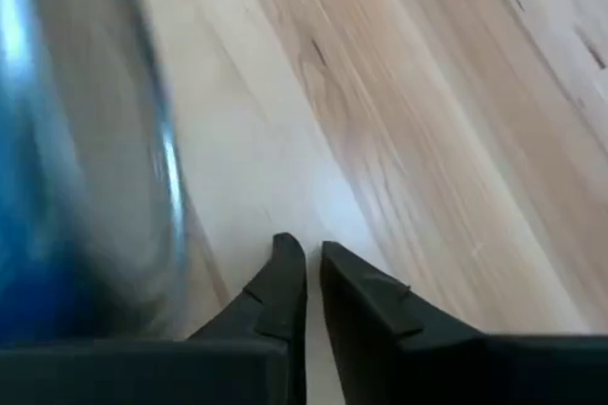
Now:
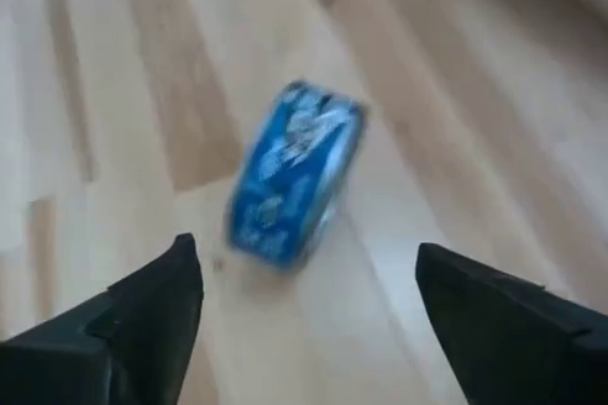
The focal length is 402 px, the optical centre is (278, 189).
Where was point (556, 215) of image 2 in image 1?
[589, 223]
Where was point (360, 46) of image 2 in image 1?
out of view
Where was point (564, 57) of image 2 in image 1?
out of view
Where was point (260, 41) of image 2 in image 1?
out of view
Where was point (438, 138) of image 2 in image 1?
[379, 76]
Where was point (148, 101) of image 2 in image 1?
out of view
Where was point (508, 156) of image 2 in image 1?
[507, 108]
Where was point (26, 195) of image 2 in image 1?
out of view
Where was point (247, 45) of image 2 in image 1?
out of view
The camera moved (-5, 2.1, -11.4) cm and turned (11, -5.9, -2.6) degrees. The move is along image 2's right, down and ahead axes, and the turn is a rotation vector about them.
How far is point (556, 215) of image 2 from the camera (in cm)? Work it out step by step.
In image 1: (589, 223)
Lens distortion: small
With the camera's turn undone = (589, 223) rotated by (-11, 5.9, 2.6) degrees = (673, 328)
Disparity in x = 673 - 556 = 117 px
Pixels from centre = 673 - 278 = 395 px
Depth = (focal length · move right - pixels from centre · move ahead) / disparity = (402 · (-5) - 395 · (-11.4)) / 117 = (-2010 - (-4503)) / 117 = 2493 / 117 = 21.3 cm
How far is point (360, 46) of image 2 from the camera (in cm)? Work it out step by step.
In image 1: out of view, so can't triangulate
Depth by eye ≈ 27.3 cm
